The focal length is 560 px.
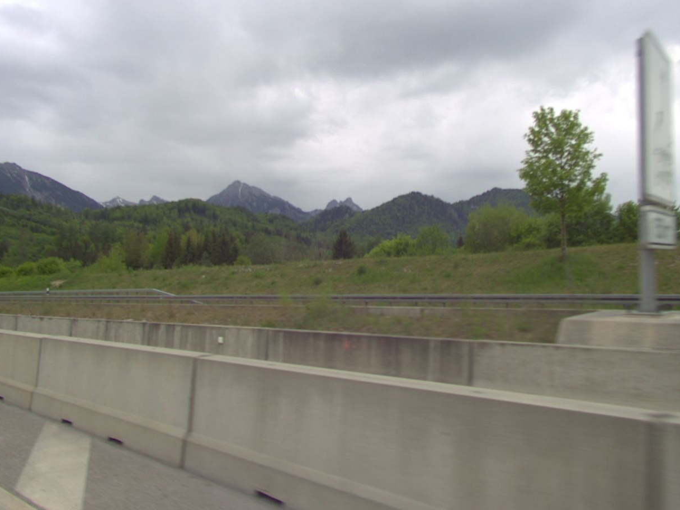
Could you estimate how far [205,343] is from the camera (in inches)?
379

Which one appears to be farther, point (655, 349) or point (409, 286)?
point (409, 286)

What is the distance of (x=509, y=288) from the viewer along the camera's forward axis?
25107mm

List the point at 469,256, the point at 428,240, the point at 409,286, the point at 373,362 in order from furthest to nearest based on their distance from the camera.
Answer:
1. the point at 428,240
2. the point at 469,256
3. the point at 409,286
4. the point at 373,362

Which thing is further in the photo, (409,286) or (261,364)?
(409,286)

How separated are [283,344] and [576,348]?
4.30 metres

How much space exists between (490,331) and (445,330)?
0.62m

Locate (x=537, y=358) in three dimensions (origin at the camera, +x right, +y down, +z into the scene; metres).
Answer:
(2.08, 1.06, 5.78)

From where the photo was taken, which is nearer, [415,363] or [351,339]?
[415,363]

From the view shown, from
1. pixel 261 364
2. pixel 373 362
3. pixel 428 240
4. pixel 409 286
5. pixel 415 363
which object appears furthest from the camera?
pixel 428 240

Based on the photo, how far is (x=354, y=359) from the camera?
7423 millimetres

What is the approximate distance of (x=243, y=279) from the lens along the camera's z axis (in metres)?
41.1

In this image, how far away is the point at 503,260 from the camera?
29.1 metres

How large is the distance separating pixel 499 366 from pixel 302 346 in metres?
3.05

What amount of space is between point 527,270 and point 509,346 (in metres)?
21.9

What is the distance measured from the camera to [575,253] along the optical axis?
1062 inches

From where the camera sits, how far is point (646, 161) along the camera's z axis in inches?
232

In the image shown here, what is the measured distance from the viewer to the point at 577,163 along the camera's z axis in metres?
26.7

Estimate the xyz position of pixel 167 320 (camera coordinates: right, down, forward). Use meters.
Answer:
(-3.54, 1.32, 11.44)

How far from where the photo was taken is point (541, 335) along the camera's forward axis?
6.26m

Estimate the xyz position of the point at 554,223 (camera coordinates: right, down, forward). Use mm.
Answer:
(11845, -1677, 30719)

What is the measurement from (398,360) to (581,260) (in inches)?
847

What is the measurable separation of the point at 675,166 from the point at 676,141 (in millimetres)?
303
